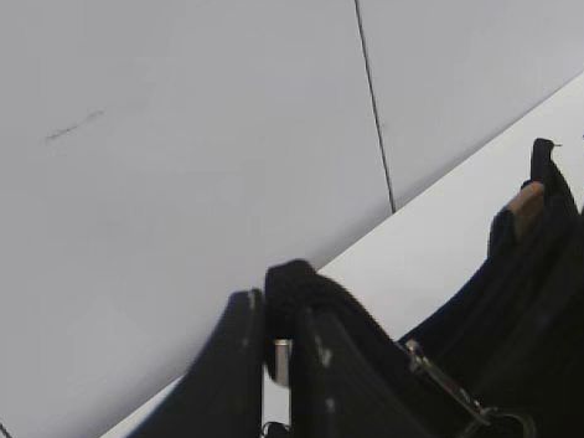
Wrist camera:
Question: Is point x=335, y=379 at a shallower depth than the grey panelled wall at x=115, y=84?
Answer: Yes.

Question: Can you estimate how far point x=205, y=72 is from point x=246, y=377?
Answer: 15.1 inches.

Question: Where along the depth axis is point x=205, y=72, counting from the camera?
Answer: 17.4 inches.

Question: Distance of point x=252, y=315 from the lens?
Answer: 4.1 inches.

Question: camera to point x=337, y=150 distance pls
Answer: 21.9 inches.

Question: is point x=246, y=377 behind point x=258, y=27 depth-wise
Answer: No.

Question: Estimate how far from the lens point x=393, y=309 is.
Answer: 20.5 inches.

